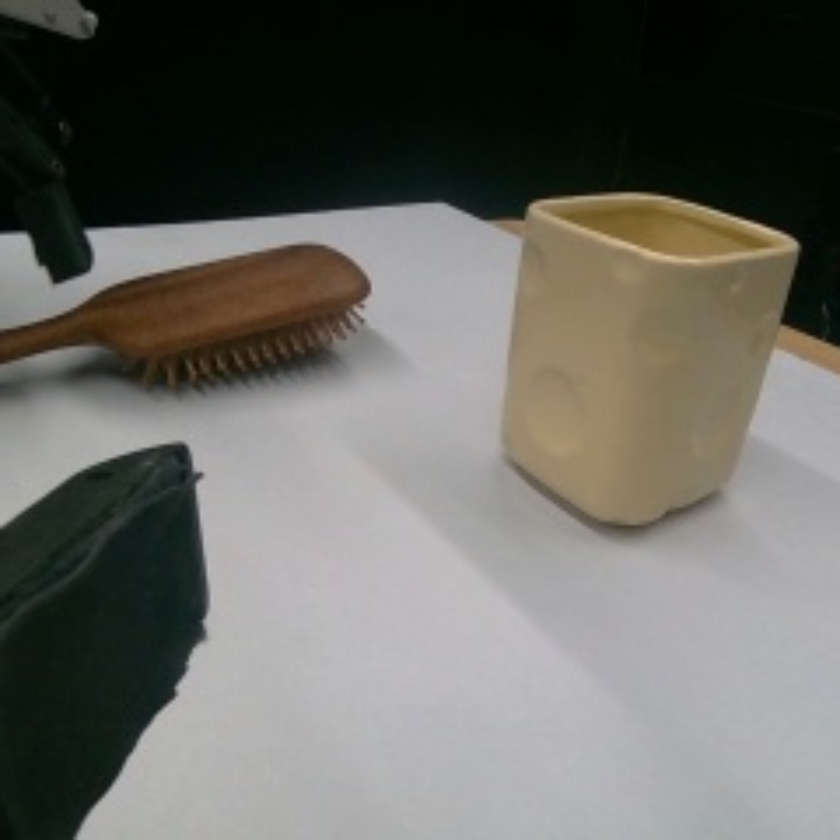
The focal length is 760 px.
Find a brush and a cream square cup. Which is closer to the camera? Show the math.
Brush: at (208, 323), depth ≈ 34.7 cm
Cream square cup: at (652, 285), depth ≈ 24.2 cm
Compare the depths: 24.2 < 34.7
Answer: cream square cup
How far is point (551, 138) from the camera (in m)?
1.46
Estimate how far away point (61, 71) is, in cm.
78.4
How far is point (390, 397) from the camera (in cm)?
37.7
